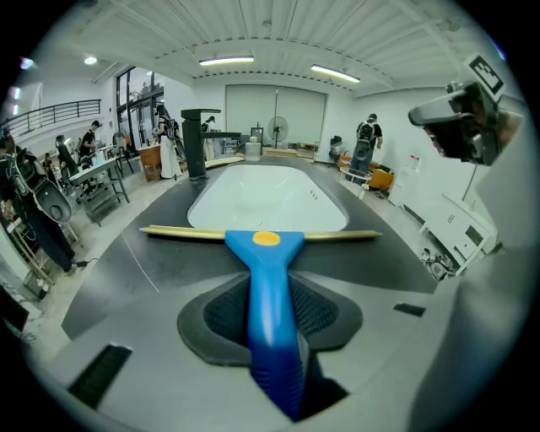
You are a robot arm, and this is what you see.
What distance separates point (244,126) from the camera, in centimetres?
Around 384.1 centimetres.
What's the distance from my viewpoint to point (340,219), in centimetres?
Maybe 20.8 centimetres.
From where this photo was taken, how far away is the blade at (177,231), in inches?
Close to 5.6 inches.
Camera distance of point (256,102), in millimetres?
Looks like 3459 millimetres.
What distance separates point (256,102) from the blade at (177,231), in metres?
Close to 4.994 metres.
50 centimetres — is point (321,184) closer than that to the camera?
yes
